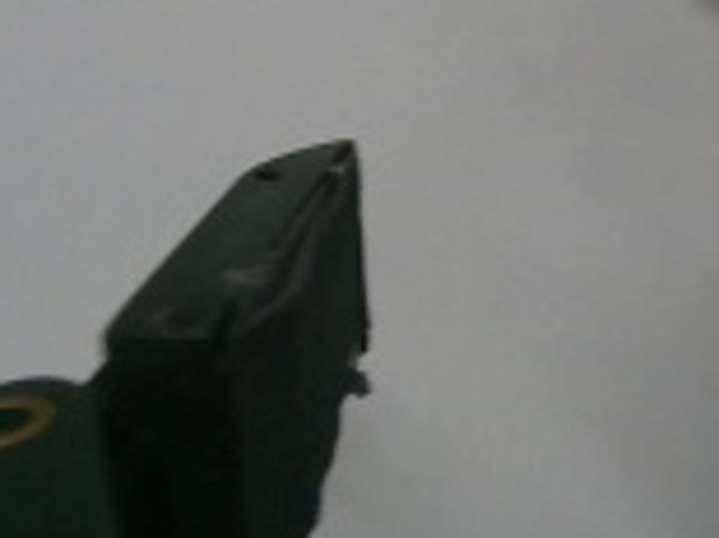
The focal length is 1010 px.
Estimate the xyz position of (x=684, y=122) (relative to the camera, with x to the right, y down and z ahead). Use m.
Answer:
(0.048, -0.022, 0.144)

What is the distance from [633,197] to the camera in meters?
0.14

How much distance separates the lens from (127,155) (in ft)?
0.55

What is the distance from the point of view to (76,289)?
6.28 inches

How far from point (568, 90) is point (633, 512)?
0.06m

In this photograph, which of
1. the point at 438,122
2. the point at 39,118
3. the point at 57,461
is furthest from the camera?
the point at 39,118

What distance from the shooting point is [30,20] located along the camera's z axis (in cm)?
18.7

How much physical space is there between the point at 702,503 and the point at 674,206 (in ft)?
0.14

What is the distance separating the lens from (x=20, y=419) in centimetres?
7.5

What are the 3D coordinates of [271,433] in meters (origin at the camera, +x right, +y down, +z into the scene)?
(-0.006, 0.012, 0.078)

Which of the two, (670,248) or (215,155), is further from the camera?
(215,155)

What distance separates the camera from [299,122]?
0.533ft

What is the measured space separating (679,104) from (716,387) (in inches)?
1.75

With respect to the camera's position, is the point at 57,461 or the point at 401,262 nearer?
the point at 57,461

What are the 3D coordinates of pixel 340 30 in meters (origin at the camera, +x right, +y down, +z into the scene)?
(-0.003, -0.039, 0.168)

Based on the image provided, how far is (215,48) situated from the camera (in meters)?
0.17

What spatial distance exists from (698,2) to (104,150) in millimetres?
97

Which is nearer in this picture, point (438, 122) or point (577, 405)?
point (577, 405)

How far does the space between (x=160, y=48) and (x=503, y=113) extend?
0.06 metres

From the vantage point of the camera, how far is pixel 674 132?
0.14 meters

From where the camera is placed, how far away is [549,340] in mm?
136

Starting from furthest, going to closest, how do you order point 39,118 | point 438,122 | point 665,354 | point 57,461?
point 39,118, point 438,122, point 665,354, point 57,461

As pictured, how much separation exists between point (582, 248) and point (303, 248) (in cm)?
6.7
